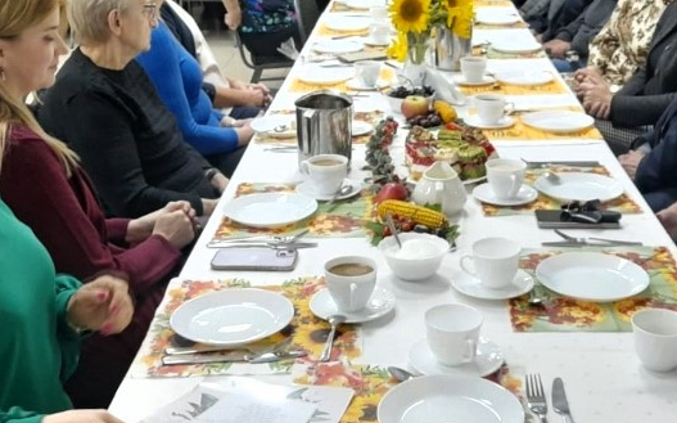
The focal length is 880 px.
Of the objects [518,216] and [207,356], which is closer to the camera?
[207,356]

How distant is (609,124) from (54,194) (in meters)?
2.36

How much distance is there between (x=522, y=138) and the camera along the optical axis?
8.40ft

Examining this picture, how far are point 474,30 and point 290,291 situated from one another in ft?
9.60

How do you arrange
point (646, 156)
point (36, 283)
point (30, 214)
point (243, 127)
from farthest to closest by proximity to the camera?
point (243, 127), point (646, 156), point (30, 214), point (36, 283)

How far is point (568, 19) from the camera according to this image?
5234mm

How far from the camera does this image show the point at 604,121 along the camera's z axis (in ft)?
11.3

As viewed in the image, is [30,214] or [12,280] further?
[30,214]

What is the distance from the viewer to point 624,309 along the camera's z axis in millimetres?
1524

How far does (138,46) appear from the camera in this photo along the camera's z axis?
2420mm

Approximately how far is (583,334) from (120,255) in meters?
1.09

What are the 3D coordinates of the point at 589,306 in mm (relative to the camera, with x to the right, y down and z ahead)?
(443, 168, 1537)

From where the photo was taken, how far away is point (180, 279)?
1708 mm

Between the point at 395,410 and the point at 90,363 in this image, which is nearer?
the point at 395,410

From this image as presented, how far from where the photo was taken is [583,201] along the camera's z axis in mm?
1999

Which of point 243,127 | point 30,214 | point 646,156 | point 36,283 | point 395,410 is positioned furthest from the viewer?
point 243,127

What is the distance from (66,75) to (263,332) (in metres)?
1.17

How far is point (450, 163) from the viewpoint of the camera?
2165 millimetres

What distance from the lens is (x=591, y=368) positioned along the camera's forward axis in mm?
1350

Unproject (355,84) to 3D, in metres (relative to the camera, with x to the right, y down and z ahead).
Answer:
(0.06, -0.47, 3.21)

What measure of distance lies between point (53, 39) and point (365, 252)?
79cm

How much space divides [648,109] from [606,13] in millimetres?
1562

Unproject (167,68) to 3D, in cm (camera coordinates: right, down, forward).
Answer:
(-54, -46, 283)
